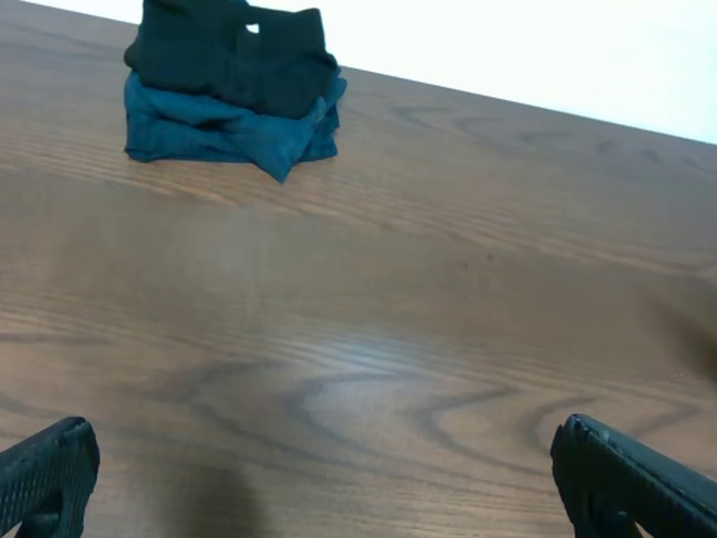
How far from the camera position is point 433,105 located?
74.1 centimetres

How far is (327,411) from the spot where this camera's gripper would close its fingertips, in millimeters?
313

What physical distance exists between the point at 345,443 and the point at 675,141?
0.808m

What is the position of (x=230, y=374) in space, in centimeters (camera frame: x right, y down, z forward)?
(-10.6, 8.7, 39.4)

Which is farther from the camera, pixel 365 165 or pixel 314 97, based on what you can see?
pixel 365 165

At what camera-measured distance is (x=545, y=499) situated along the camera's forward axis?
397mm

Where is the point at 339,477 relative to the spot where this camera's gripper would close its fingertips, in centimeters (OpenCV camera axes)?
(-0.8, 12.4, 27.1)

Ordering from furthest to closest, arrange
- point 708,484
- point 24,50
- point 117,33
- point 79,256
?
point 117,33 > point 24,50 > point 79,256 > point 708,484

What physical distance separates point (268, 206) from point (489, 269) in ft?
0.832

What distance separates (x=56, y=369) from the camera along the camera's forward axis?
359 mm

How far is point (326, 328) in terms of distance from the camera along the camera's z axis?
44.7cm

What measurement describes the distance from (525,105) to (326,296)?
0.542 meters

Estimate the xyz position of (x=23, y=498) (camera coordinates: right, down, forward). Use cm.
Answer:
(-5.1, 3.5, 6.9)

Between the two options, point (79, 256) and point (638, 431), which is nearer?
point (79, 256)

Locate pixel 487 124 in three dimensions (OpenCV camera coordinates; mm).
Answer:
(193, -216, 740)

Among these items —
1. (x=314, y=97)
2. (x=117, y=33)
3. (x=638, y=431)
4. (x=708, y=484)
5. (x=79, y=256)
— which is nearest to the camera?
(x=708, y=484)

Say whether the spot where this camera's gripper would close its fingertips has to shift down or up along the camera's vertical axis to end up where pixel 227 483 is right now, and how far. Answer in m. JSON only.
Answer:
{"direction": "down", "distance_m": 0.121}

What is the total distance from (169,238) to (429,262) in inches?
10.67

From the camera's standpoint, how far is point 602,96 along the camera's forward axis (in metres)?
0.804

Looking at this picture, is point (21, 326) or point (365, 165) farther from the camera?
point (365, 165)

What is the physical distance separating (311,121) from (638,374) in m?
0.435

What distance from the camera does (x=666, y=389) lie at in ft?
1.651

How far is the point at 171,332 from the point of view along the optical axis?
0.404 meters

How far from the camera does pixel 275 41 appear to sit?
22.04 inches

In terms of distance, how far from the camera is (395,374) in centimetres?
43.4

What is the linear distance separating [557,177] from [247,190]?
0.437 m

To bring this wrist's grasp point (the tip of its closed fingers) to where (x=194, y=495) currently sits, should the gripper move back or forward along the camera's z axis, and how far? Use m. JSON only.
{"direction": "forward", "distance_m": 0.237}
